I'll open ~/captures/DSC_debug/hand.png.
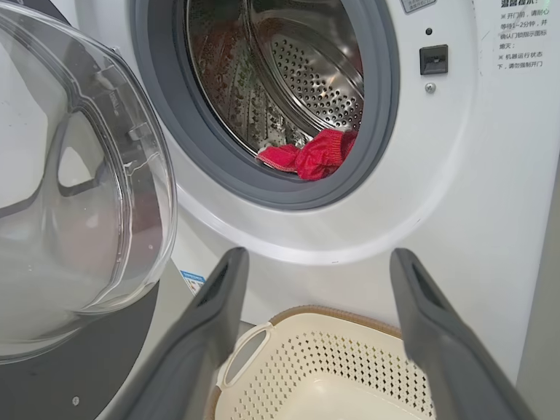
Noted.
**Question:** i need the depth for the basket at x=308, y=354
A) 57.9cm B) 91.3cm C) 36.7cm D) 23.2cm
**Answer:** A

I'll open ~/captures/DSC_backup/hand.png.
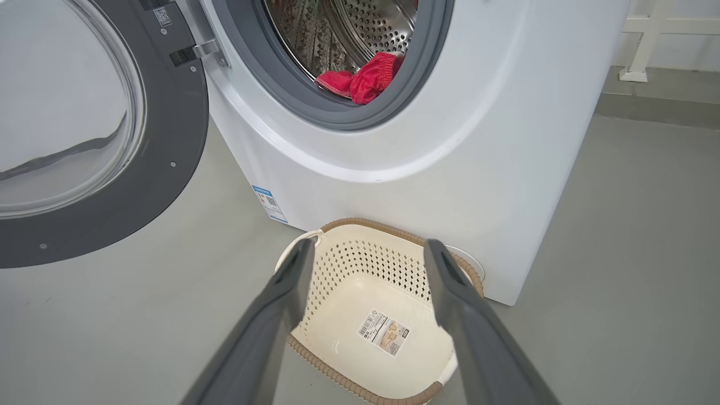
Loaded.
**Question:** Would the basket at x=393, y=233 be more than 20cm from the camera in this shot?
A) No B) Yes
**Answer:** B

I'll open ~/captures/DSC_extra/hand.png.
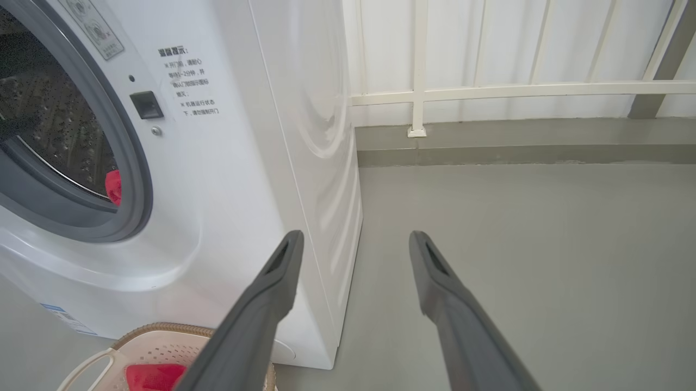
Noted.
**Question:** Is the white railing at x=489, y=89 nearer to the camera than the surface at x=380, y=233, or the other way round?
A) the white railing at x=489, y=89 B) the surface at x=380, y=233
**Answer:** B

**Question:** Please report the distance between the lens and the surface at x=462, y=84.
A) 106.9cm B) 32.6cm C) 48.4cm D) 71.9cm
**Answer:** A

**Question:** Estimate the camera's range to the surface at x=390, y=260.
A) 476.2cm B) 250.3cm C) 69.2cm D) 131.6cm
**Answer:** C

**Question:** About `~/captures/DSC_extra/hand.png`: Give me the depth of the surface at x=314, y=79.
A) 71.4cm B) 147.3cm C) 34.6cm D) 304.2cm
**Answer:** C

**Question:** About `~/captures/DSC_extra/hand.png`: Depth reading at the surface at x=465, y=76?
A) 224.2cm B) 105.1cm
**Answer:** B

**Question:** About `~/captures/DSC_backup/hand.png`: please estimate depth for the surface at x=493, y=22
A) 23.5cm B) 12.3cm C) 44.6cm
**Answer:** A

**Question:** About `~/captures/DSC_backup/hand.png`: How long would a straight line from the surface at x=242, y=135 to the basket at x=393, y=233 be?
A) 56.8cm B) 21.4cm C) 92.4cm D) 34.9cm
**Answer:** D

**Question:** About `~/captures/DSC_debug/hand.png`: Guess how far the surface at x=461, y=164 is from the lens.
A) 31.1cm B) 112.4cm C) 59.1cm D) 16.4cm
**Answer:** A

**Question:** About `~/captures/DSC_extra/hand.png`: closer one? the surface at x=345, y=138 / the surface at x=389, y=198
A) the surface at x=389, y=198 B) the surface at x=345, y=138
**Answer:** B

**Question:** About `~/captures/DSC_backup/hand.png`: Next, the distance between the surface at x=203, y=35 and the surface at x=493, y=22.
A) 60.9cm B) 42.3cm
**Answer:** B

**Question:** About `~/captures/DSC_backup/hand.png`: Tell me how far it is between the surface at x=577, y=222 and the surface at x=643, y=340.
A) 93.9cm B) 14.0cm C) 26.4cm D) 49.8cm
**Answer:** C

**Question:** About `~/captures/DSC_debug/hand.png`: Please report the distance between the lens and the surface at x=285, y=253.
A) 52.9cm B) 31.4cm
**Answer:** A

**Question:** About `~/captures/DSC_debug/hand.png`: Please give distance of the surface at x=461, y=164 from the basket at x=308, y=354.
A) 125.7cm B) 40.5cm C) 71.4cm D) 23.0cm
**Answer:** B

